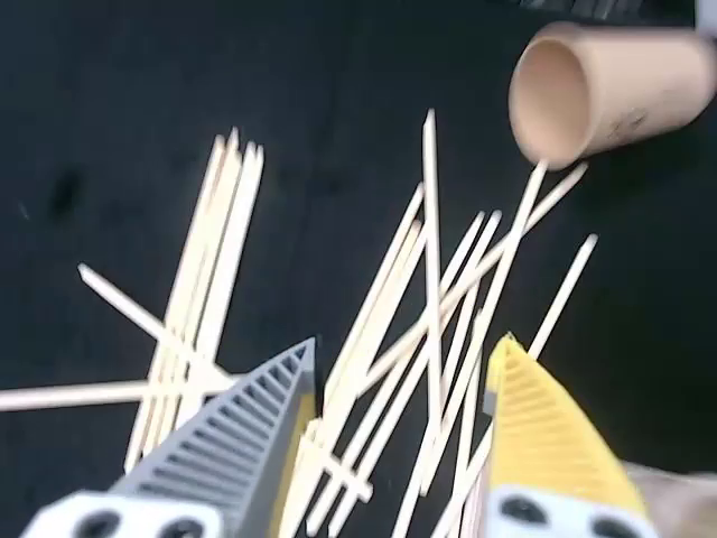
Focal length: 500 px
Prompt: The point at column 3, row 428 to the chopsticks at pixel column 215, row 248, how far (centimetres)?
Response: About 16.0cm.

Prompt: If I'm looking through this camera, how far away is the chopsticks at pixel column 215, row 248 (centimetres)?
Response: About 32.5cm.

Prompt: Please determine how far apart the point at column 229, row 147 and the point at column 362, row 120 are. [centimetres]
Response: About 9.4cm.

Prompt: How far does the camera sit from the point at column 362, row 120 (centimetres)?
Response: About 34.9cm.

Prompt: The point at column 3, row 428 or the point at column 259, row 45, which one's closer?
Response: The point at column 3, row 428.

